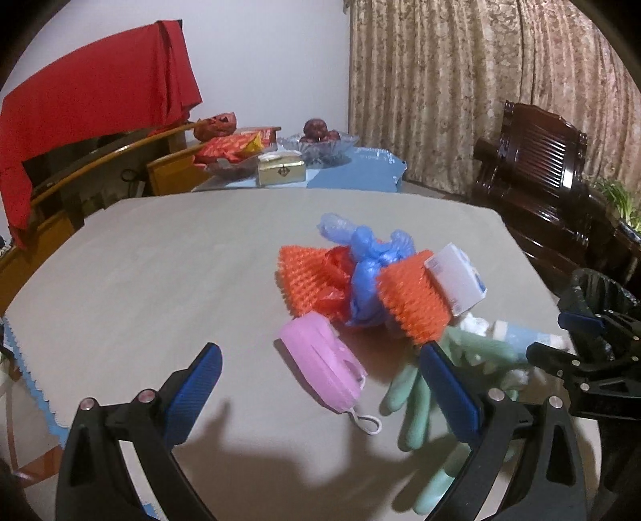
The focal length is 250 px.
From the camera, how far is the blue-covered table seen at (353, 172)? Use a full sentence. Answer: In this image, the depth of the blue-covered table seen at (353, 172) is roughly 66.9 cm.
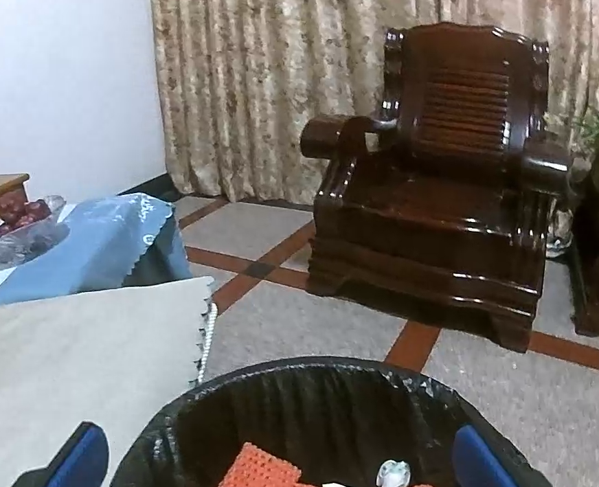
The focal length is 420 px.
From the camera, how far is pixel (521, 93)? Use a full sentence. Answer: In this image, the depth of pixel (521, 93) is roughly 143.1 cm.
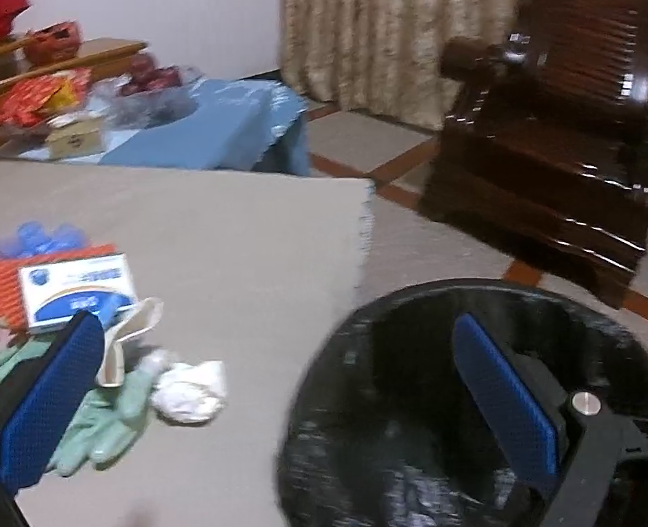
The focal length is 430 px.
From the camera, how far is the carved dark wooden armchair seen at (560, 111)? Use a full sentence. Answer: In this image, the depth of the carved dark wooden armchair seen at (560, 111) is roughly 143.0 cm.
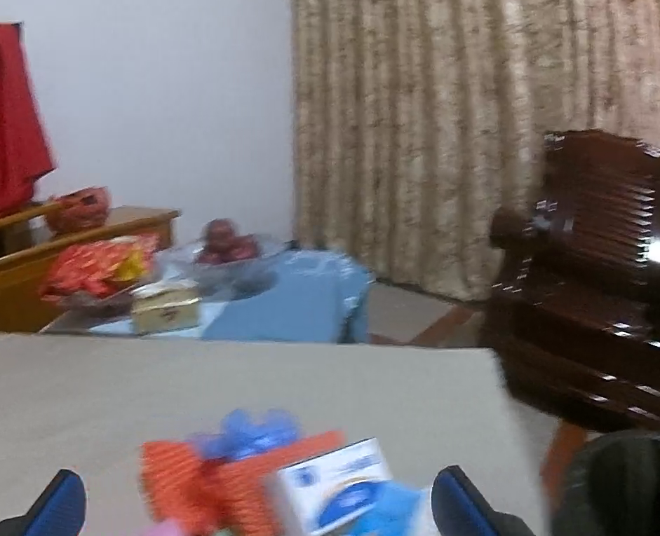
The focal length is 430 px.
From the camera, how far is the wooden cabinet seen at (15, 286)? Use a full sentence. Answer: In this image, the depth of the wooden cabinet seen at (15, 286) is roughly 109.6 cm.
